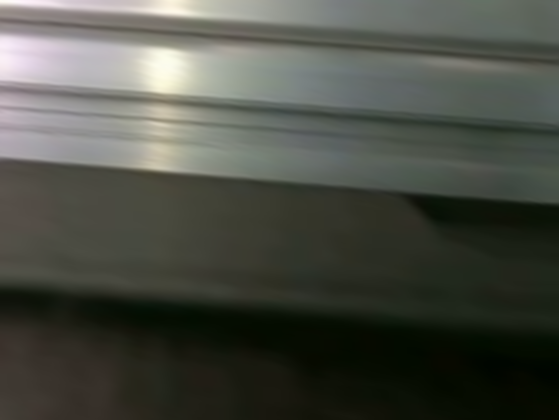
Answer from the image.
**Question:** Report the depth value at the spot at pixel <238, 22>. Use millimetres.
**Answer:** 212 millimeters.

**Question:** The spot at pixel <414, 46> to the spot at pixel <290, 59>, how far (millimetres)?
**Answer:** 32 millimeters.

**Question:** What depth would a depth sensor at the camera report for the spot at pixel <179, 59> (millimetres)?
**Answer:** 222 millimeters.

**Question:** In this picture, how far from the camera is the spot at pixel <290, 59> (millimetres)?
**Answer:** 218 millimeters.

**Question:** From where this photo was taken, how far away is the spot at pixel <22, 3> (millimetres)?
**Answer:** 216 millimeters.

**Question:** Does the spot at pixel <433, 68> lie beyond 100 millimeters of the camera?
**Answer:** Yes.

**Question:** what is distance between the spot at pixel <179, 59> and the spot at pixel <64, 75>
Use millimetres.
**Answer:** 31 millimeters.

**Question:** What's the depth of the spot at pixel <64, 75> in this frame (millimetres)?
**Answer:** 227 millimeters.

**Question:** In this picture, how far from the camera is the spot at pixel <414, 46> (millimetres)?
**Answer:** 211 millimeters.

